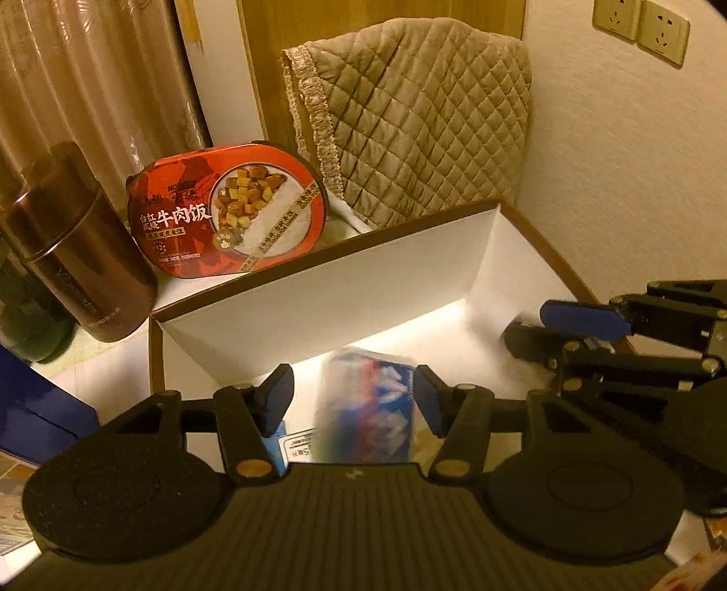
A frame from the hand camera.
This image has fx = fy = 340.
Need depth of point <430, 495> from the camera. Tell me briefly. Answer: Depth: 52 mm.
How far away does point <261, 109> sit from the point where this was shot? Answer in a sentence. Answer: Point <261, 109> sits about 353 mm away.
Between point <443, 176> and point <311, 127>, which is further from where the shot was taken? Answer in a sentence. Answer: Point <443, 176>, it's more distant.
Say the depth of point <644, 317>. Answer in a sentence. Answer: I'd say 122 mm.
